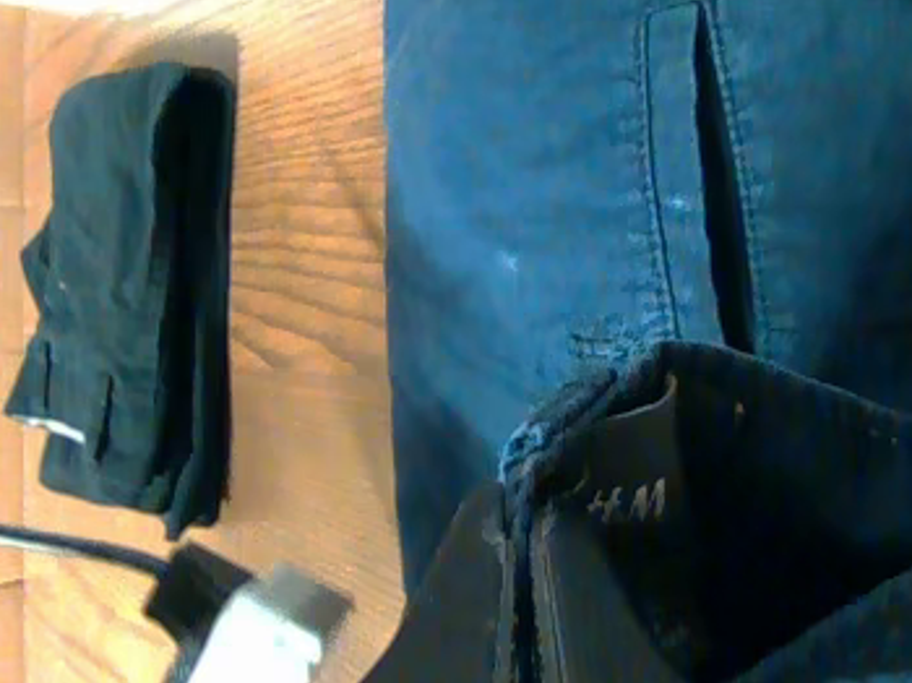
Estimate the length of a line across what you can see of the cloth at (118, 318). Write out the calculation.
Real span ~ 24.0 cm
Endpoints: (116, 503), (122, 73)
Span in the image = sqrt((122 - 116)**2 + (503 - 73)**2) = 430 px
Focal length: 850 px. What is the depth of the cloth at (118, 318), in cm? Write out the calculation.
Distance from the camera = focal length * real span / span in the image = 850 * 24.0 / 430 = 47.4 cm
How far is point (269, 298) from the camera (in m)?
0.418
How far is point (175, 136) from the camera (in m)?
0.436
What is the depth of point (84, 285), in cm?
48.1
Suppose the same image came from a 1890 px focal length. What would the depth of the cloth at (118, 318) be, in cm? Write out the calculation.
Distance from the camera = focal length * real span / span in the image = 1890 * 24.0 / 430 = 105.5 cm
